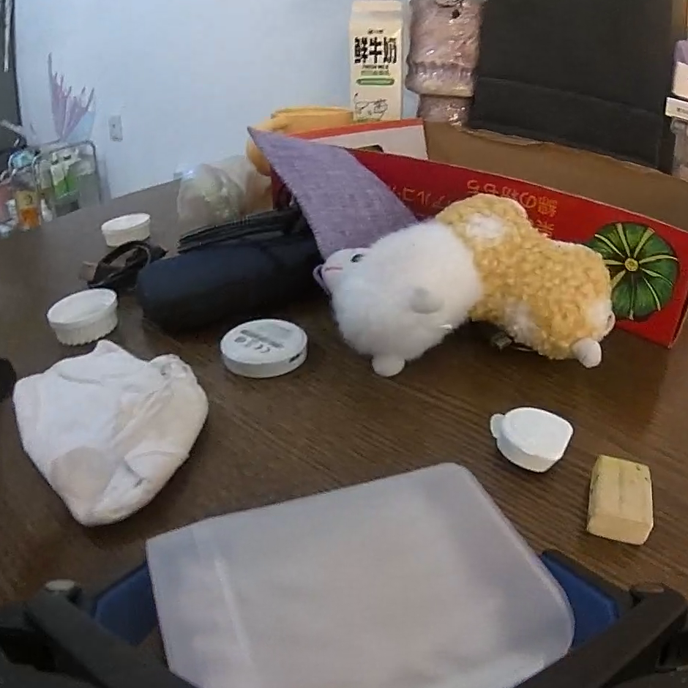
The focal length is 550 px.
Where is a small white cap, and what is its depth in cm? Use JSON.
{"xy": [259, 348], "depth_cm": 25.1}
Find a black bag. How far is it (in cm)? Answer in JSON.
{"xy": [580, 34], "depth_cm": 48.3}
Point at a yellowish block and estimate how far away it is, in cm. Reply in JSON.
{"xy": [621, 486], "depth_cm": 17.8}
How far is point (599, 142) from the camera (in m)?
0.543
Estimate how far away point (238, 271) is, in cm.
28.2
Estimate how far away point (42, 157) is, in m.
1.504
